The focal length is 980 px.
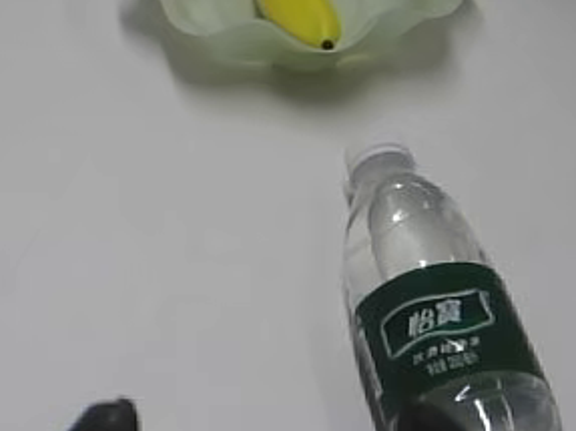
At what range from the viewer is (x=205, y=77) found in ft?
1.798

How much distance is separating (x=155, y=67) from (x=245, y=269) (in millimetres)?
153

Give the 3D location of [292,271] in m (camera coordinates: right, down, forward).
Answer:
(0.002, 0.026, 0.459)

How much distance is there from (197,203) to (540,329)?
6.72 inches

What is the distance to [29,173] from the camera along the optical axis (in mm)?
486

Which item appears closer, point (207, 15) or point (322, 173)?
point (322, 173)

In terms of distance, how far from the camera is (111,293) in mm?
441

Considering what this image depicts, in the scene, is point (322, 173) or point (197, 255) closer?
point (197, 255)

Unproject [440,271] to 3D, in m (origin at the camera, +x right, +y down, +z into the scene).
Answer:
(0.061, 0.023, 0.401)

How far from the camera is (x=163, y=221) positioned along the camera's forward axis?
473 mm

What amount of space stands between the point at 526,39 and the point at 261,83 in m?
0.166

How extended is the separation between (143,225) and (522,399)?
19.7 cm

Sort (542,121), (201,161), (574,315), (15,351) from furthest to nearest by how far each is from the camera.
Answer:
(542,121)
(201,161)
(574,315)
(15,351)

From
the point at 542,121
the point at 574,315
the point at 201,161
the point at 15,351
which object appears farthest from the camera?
the point at 542,121

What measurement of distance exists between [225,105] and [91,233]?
0.374 feet

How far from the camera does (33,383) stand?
40.5cm

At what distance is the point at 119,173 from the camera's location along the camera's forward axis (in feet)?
1.613

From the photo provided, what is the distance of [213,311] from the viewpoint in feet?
1.440

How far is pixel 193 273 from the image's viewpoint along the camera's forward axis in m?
0.453

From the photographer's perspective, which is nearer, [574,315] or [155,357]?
[155,357]

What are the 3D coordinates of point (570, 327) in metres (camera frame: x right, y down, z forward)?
(0.126, 0.050, 0.451)

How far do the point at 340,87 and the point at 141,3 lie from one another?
0.135 metres

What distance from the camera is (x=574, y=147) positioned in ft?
1.750
